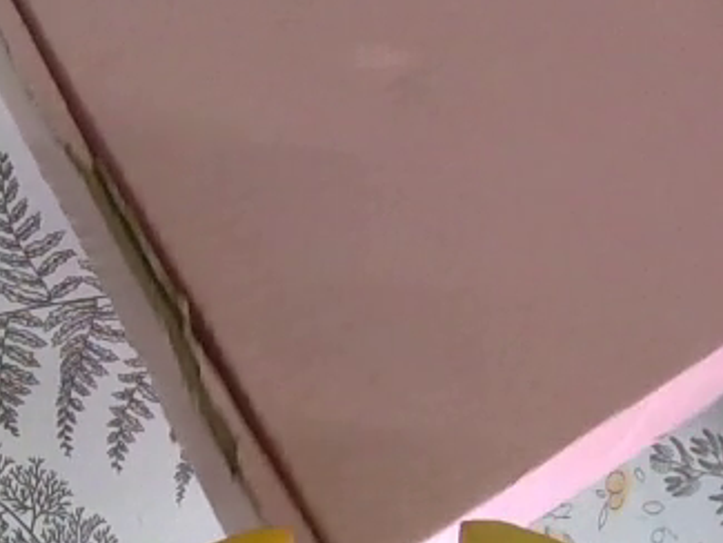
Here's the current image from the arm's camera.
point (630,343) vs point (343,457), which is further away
point (630,343)
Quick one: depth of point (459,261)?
14.8 cm
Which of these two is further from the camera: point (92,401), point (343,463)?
point (92,401)
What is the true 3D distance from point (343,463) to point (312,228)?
3.9 cm
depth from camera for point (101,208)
14.3 cm
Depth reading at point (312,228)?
14.4 cm
